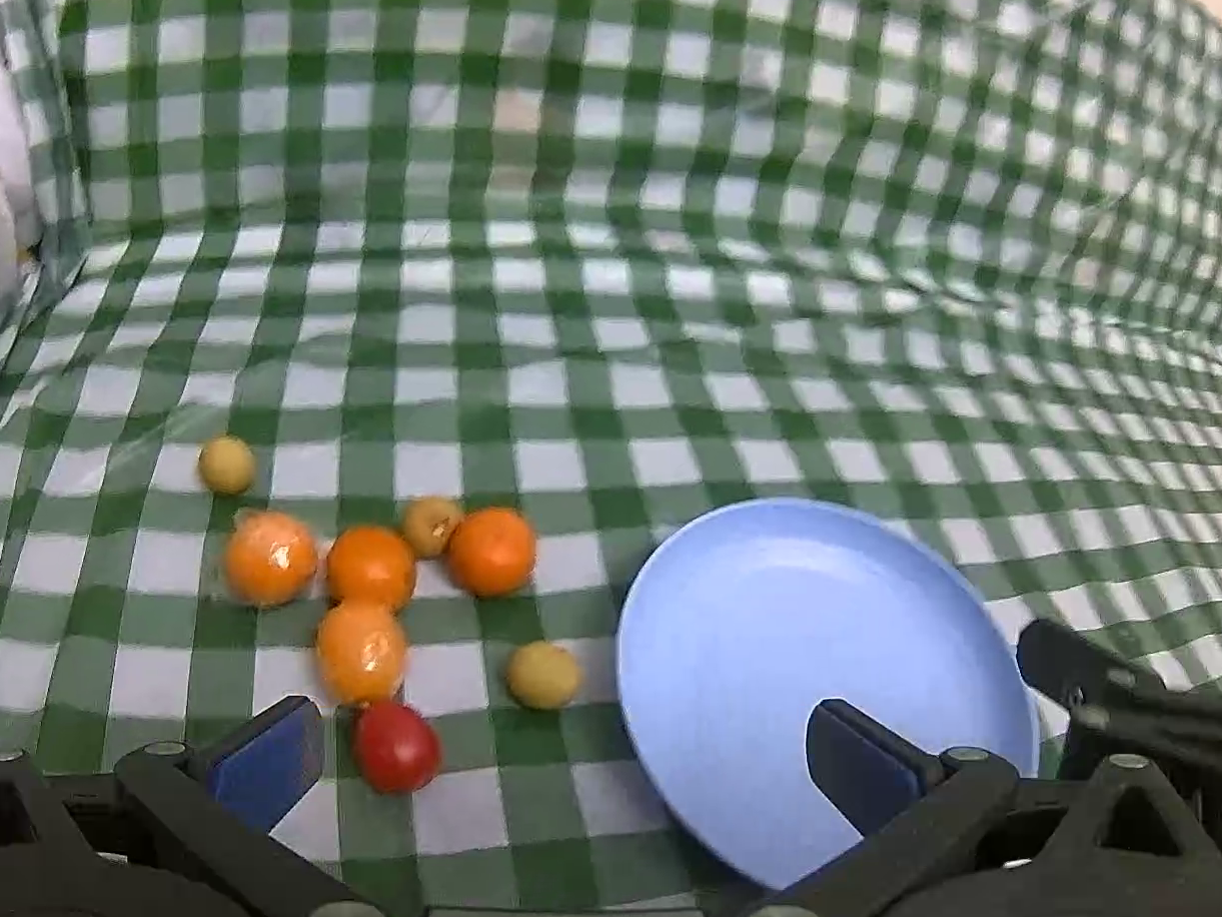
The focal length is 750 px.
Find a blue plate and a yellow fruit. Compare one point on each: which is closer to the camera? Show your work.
Blue plate: pixel (766, 609), depth ≈ 32.8 cm
Yellow fruit: pixel (542, 672), depth ≈ 27.8 cm
Compare the depths: 27.8 < 32.8
Closer: yellow fruit
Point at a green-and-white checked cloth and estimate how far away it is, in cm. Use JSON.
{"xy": [609, 197], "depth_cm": 53.5}
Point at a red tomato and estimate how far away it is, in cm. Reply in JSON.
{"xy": [398, 749], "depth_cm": 24.2}
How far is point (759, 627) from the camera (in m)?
0.321
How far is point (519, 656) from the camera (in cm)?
28.4
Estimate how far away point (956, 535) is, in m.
0.394
